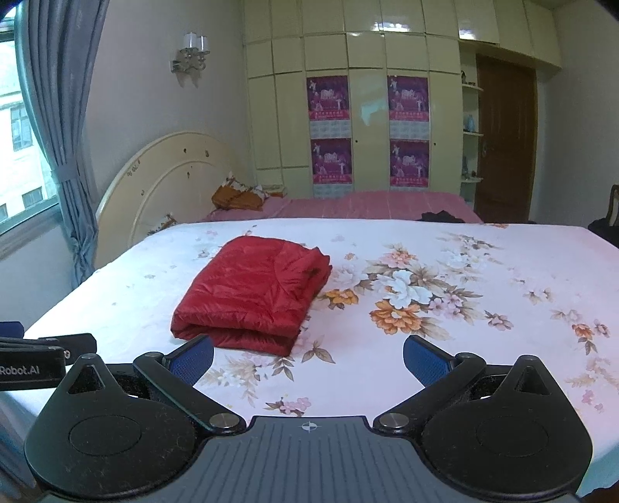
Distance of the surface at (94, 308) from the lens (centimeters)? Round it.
Around 54 centimeters.
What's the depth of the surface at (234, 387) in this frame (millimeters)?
Maybe 371 millimeters.
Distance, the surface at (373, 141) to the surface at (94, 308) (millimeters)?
Estimated: 2401 millimeters.
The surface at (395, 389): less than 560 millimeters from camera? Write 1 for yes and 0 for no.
1
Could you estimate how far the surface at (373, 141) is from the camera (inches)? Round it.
That's 92 inches.
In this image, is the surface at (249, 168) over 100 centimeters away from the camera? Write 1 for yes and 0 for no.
1
